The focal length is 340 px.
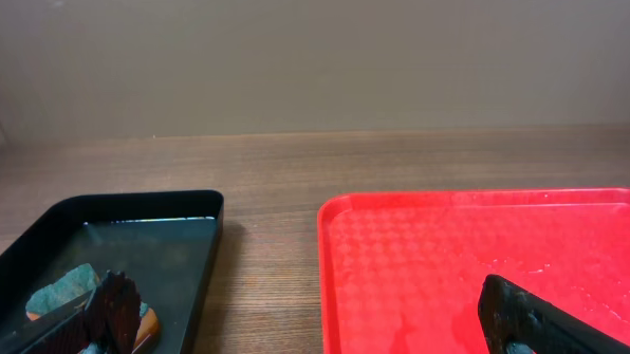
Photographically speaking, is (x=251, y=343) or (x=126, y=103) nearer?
(x=251, y=343)

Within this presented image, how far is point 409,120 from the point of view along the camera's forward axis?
0.62 metres

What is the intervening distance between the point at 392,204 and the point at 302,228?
113 millimetres

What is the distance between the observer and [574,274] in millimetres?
320

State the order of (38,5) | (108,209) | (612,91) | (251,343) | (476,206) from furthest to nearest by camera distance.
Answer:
1. (612,91)
2. (38,5)
3. (476,206)
4. (108,209)
5. (251,343)

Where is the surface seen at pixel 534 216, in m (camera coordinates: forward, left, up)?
(0.394, -0.250, -0.045)

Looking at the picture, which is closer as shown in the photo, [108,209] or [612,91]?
[108,209]

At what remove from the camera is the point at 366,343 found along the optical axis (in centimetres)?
26.3

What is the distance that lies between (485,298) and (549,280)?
28.3 centimetres

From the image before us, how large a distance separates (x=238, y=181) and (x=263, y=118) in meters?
0.17

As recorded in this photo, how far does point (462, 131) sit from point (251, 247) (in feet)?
1.44

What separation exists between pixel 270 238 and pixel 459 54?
43.6 centimetres

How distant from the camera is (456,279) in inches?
12.45

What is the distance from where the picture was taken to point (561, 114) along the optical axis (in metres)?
0.62

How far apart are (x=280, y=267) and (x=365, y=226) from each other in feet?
0.35

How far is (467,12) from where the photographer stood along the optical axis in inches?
20.98

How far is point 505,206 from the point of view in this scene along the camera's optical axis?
411 mm

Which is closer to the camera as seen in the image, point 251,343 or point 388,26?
point 251,343

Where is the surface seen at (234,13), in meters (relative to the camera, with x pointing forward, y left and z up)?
(0.514, 0.123, 0.249)

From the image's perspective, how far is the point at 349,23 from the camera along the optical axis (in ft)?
1.75

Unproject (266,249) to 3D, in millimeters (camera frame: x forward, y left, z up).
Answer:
(356, 50, -76)

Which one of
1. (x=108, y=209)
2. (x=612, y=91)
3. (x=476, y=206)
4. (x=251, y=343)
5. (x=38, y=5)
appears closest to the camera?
(x=251, y=343)

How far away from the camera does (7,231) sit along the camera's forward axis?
0.39 m
